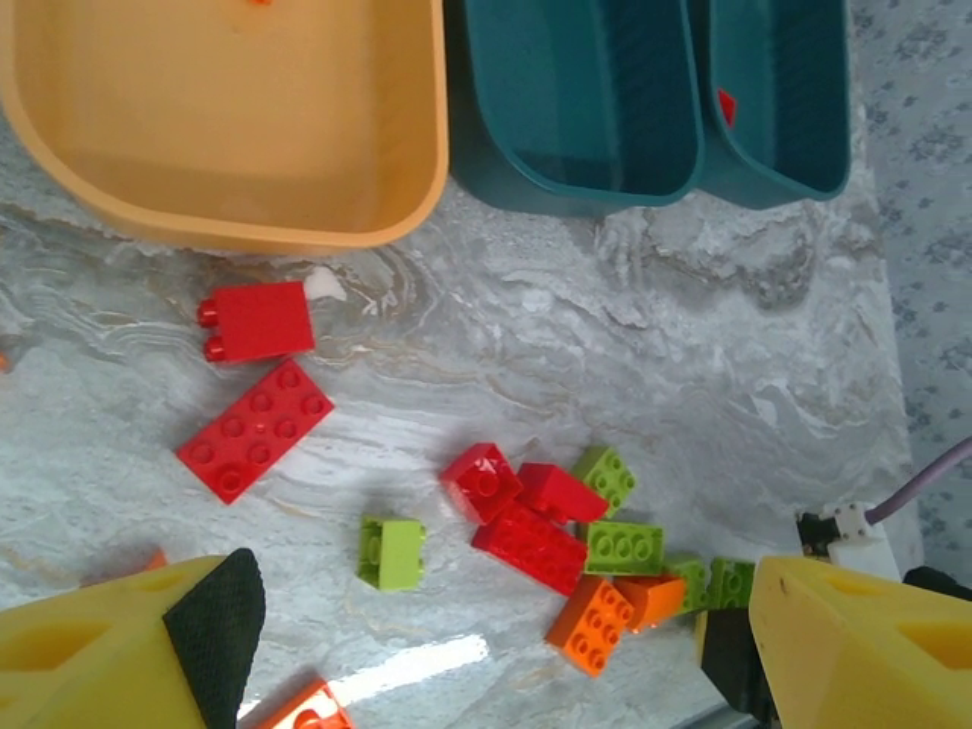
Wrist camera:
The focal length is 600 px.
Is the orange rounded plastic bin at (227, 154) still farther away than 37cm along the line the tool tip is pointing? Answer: No.
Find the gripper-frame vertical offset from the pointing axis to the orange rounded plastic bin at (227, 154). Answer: Up: 1.6in.
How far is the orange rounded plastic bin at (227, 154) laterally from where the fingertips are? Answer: Left: 5.2in.
